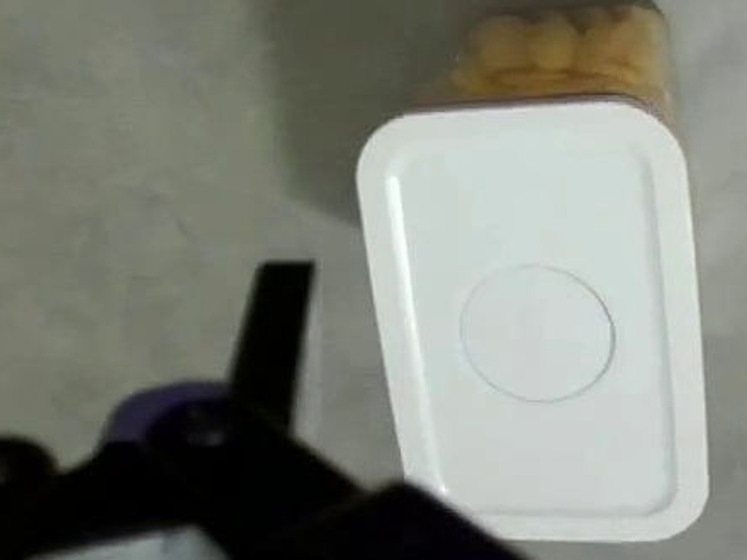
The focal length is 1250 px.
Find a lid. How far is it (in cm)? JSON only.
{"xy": [525, 194], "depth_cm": 39.7}
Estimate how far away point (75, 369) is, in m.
0.661
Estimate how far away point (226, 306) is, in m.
0.628
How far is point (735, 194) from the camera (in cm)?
55.2
